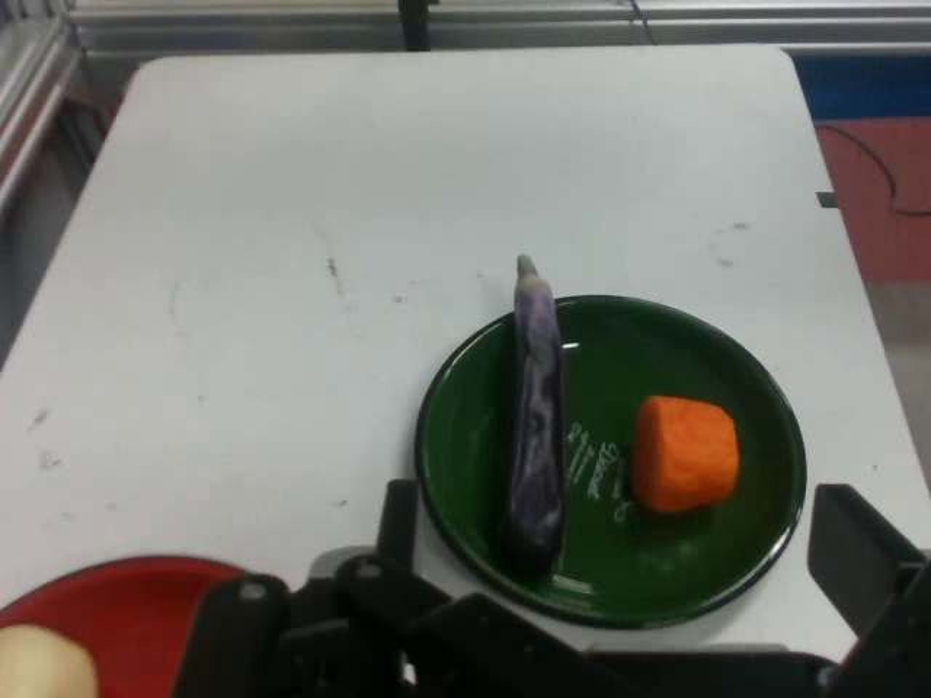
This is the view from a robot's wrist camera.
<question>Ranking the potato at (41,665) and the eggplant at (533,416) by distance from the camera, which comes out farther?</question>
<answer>The eggplant.</answer>
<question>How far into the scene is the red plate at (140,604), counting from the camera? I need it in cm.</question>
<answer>46.9 cm.</answer>
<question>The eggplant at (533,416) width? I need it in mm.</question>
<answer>30 mm.</answer>
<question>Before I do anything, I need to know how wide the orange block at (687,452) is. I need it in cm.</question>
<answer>5.9 cm.</answer>
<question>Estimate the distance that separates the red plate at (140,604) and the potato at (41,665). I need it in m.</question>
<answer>0.062 m.</answer>
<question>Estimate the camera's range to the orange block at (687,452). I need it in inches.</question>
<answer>18.7 in.</answer>
